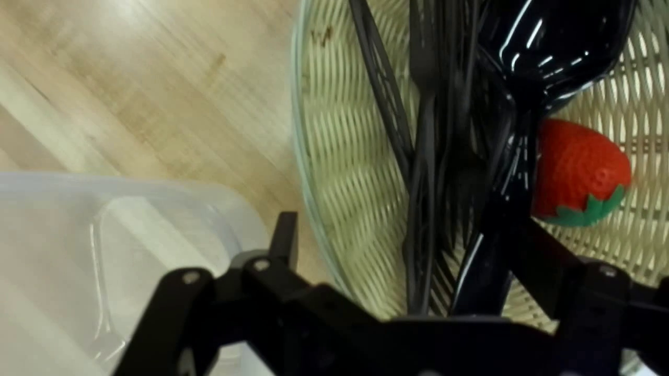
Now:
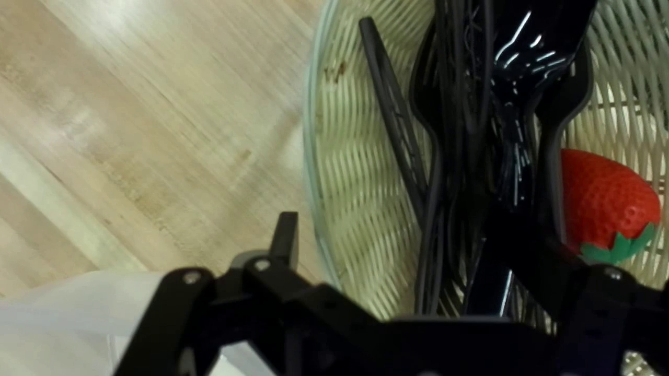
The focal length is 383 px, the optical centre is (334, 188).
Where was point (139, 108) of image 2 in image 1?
[118, 19]
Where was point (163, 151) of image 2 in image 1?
[143, 61]
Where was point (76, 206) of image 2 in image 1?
[62, 123]
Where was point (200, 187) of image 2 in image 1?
[178, 96]
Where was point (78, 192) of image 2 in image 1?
[63, 109]
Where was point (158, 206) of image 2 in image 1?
[139, 118]
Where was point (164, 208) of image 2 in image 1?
[145, 120]
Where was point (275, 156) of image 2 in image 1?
[249, 59]
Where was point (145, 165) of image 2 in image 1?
[126, 77]
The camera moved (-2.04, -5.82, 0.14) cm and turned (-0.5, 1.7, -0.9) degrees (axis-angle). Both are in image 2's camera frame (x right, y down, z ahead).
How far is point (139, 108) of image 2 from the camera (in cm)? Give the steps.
Match in image 1: (118, 19)
Lens distortion: small
Without the rotation = (118, 19) rotated by (0.5, -1.7, 0.9) degrees = (105, 8)
Shift in y = 8 − 108 = -100 px
Pixels from centre = 8 − 188 = -180 px
Depth = (focal length × move down − pixels from centre × move ahead) ÷ shift = (383 × (-5.82) − (-180) × 0.14) ÷ (-100) = (-2229.06 − (-25.2)) ÷ (-100) = -2203.86 ÷ (-100) = 22.0 cm
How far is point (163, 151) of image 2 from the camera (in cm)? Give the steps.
Match in image 1: (143, 61)
Lens distortion: small
Without the rotation = (143, 61) rotated by (0.5, -1.7, 0.9) degrees = (130, 52)
Shift in y = 52 − 151 = -99 px
Pixels from centre = 52 − 188 = -136 px
Depth = (focal length × move down − pixels from centre × move ahead) ÷ shift = (383 × (-5.82) − (-136) × 0.14) ÷ (-99) = (-2229.06 − (-19.04)) ÷ (-99) = -2210.02 ÷ (-99) = 22.3 cm
